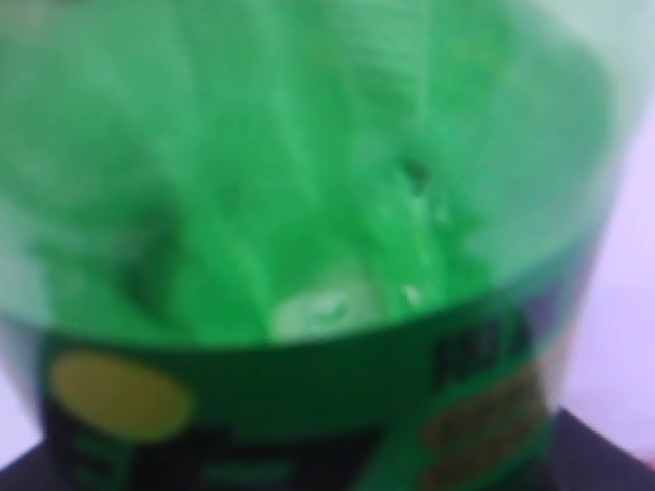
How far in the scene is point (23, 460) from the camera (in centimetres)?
7.7

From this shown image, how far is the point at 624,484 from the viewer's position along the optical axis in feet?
0.234

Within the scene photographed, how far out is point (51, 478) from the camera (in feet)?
0.243

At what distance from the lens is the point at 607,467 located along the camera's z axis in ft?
0.247

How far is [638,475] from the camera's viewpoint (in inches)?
2.92
